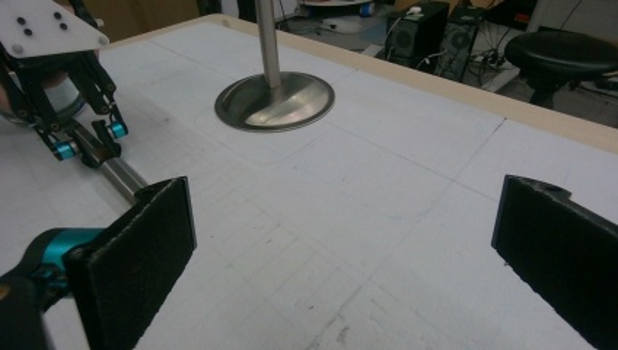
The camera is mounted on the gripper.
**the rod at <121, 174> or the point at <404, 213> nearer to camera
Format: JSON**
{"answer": "point at <404, 213>"}

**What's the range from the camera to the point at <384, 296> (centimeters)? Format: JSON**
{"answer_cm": 19.9}

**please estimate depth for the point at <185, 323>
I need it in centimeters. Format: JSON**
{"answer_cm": 19.3}

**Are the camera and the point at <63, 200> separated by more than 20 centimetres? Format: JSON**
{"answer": true}

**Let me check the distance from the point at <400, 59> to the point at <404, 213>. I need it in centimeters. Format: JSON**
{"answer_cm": 148.5}

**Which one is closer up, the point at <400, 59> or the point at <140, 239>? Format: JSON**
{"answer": "point at <140, 239>"}

